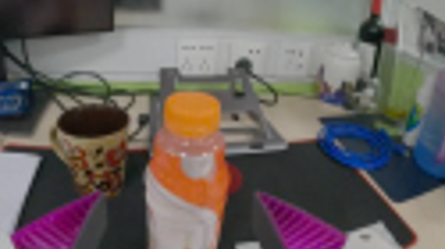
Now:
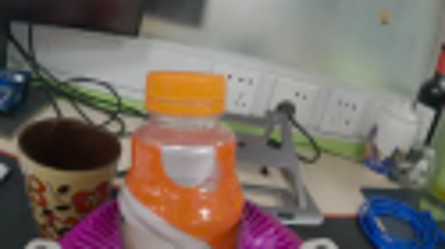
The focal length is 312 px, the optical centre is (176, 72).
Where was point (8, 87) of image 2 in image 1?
[17, 94]
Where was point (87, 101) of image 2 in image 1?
[81, 91]
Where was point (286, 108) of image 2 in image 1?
[244, 64]
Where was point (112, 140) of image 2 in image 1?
[119, 113]
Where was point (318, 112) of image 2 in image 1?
[272, 62]
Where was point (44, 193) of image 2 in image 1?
[85, 158]
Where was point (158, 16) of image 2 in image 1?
[124, 7]
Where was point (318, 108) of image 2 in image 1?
[271, 59]
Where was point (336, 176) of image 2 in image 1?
[296, 111]
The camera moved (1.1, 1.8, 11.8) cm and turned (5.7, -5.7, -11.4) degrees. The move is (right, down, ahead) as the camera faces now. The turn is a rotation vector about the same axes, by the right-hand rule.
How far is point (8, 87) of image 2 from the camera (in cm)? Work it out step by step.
In image 1: (17, 94)
Lens distortion: too large to triangulate
Depth by eye ≈ 44.7 cm
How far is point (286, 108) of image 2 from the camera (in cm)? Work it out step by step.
In image 1: (244, 64)
Lens distortion: too large to triangulate
Depth by eye ≈ 51.6 cm
